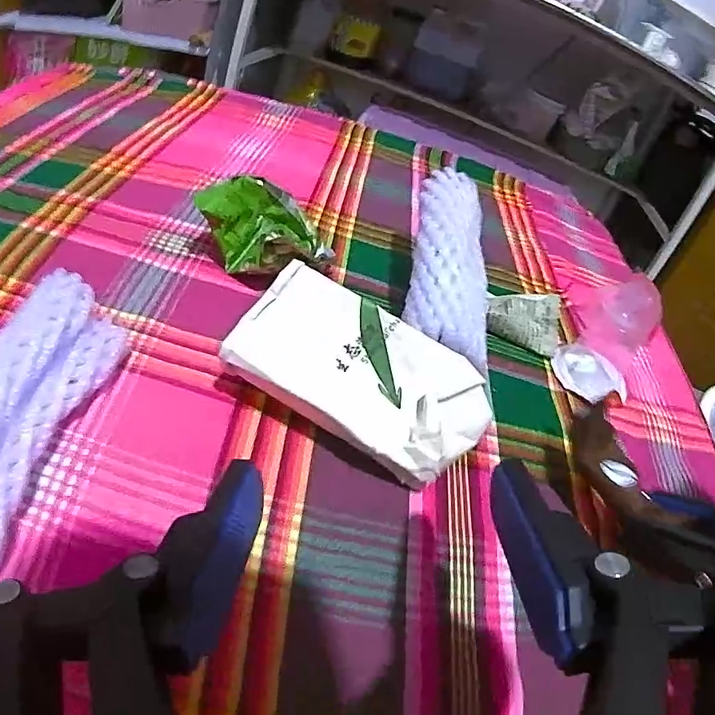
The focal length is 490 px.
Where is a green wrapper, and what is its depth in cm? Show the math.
Pixel: (253, 225)
Edge pixels: (217, 253), (304, 211)
Apparent size = sqrt((304 - 217)^2 + (253 - 211)^2) = 97 px
Actual size ≈ 4.5 cm
Depth = focal length * actual size / apparent size = 490 * 4.5 / 97 = 22.7 cm
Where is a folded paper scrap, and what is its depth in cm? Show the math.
Pixel: (525, 317)
Edge pixels: (525, 294), (525, 349)
Apparent size = 349 - 294 = 55 px
Actual size ≈ 2.9 cm
Depth = focal length * actual size / apparent size = 490 * 2.9 / 55 = 25.8 cm
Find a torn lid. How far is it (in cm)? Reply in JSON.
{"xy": [582, 369], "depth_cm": 25.5}
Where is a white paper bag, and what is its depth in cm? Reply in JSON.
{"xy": [353, 369], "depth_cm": 16.2}
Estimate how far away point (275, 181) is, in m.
0.30
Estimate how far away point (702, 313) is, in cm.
113.1
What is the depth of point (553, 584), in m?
0.07
